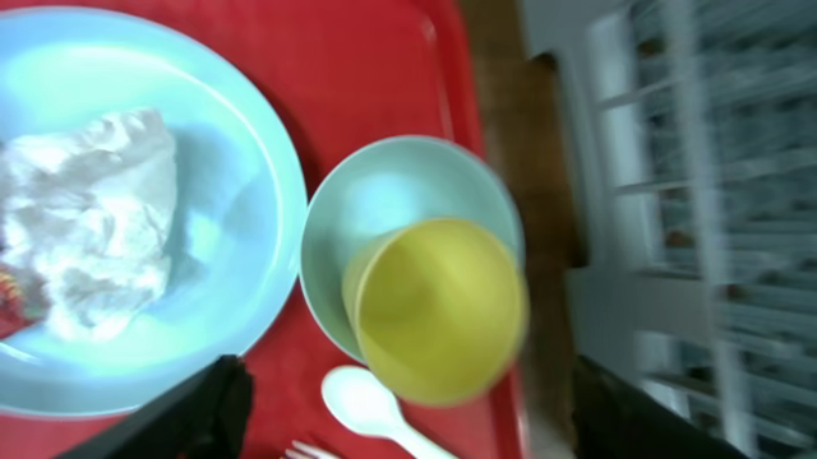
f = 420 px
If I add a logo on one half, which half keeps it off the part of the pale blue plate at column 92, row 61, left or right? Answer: Right.
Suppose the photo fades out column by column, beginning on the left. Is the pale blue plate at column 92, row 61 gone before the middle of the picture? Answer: Yes.
